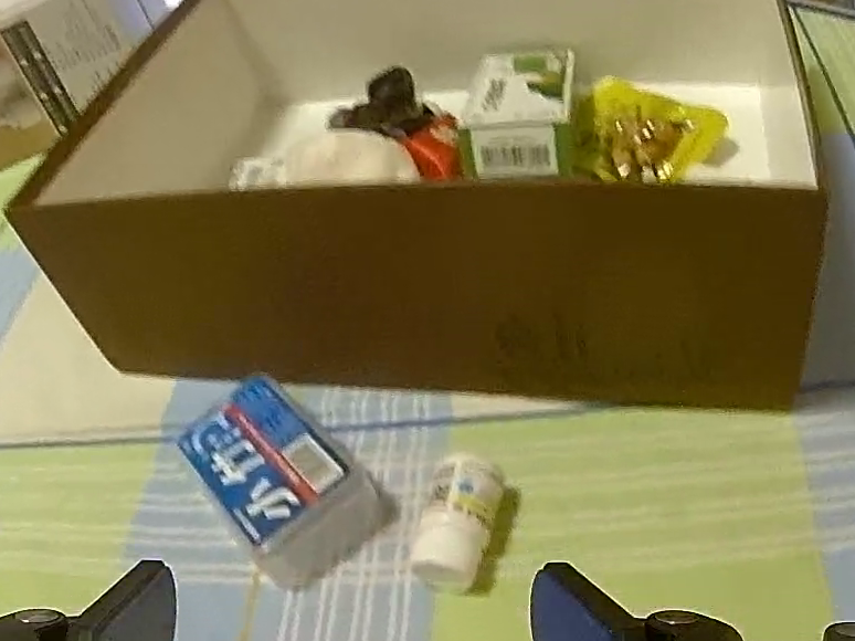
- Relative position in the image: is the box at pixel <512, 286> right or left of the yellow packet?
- Left.
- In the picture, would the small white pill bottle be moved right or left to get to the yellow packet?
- Right.
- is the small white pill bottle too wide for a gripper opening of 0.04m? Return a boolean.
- False
